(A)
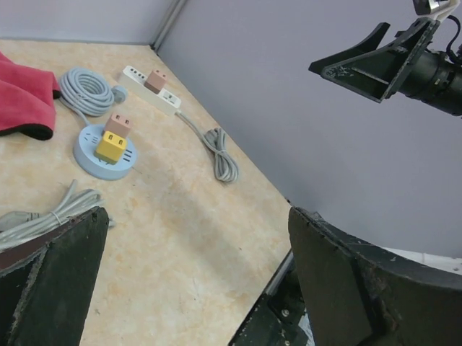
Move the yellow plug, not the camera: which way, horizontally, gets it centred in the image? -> right
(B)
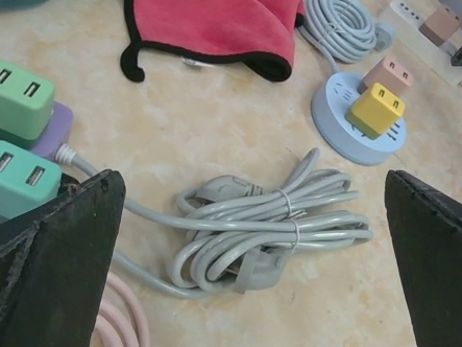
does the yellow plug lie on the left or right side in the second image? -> right
